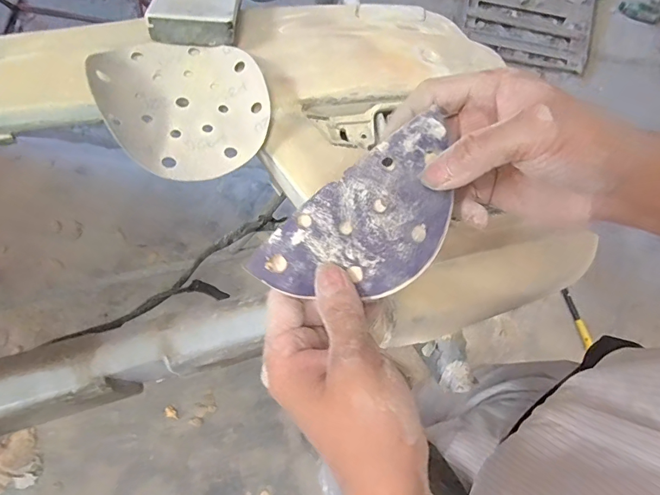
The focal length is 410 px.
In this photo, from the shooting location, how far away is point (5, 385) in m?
0.254

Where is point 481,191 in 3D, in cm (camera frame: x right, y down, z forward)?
(10.4, -3.8, 28.2)

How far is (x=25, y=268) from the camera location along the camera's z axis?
1350mm

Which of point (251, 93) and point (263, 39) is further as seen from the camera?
point (263, 39)

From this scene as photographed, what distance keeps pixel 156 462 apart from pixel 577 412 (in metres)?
1.231

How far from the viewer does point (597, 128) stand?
218 millimetres

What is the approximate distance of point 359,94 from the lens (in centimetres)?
38.4

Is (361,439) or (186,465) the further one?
(186,465)

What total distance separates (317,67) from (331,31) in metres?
0.060

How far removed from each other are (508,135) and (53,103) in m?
0.319

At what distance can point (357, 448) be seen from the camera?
19.4 centimetres

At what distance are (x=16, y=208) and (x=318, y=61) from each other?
1.502 meters

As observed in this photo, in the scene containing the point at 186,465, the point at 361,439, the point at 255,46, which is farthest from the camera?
the point at 186,465

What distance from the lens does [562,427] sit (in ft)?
1.059

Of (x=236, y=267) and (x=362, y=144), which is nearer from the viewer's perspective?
(x=362, y=144)

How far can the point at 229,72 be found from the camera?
0.352 m

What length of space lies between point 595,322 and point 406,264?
4.603ft

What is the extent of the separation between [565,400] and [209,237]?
48.99 inches

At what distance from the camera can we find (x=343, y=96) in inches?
14.88

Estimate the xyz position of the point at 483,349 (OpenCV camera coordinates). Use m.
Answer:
(0.496, 0.328, 1.325)

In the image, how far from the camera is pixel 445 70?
0.446 meters

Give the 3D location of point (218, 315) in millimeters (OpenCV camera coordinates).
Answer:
(-82, 49, 301)

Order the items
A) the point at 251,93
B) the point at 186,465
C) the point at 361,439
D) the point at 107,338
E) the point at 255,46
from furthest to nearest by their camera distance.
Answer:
the point at 186,465, the point at 255,46, the point at 251,93, the point at 107,338, the point at 361,439
